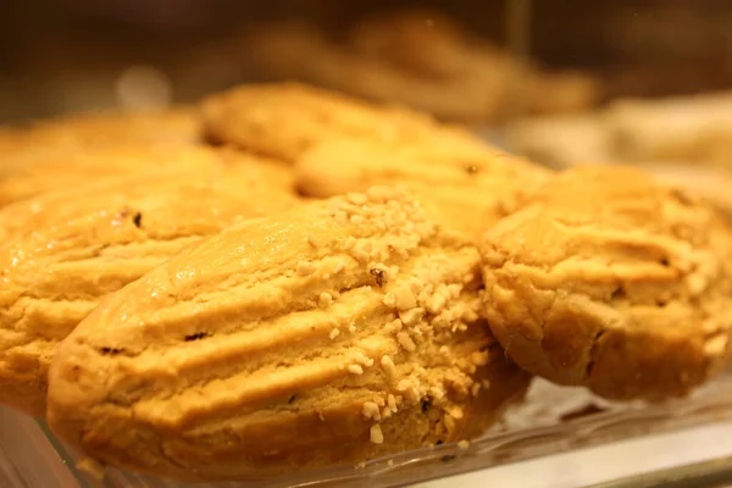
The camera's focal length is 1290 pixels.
[request] What's the minimum gripper opening that fits around the baked pastry at pixel column 286, row 349? Round it.
[reply] 5 cm
